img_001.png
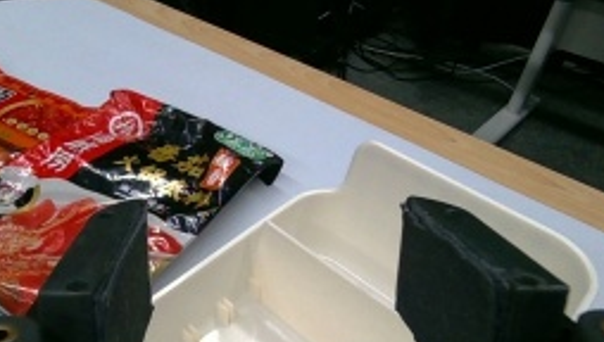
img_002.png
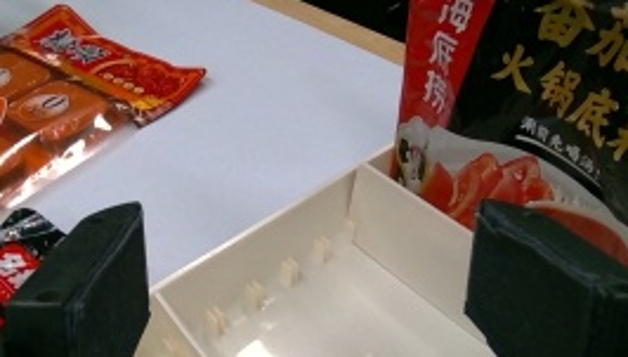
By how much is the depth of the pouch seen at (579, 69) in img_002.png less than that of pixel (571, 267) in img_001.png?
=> 3.7 cm.
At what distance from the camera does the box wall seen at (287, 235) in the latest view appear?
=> 26.5 cm.
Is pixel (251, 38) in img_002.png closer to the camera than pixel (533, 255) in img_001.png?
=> No.
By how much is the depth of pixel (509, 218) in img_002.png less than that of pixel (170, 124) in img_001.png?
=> 28.8 cm.
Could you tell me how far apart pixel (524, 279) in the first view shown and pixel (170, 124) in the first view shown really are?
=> 33.9 cm.
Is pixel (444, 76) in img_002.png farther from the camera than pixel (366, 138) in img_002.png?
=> No.
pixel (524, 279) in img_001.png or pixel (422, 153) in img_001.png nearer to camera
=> Pixel (524, 279) in img_001.png.
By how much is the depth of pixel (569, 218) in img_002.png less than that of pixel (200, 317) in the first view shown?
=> 5.4 cm.
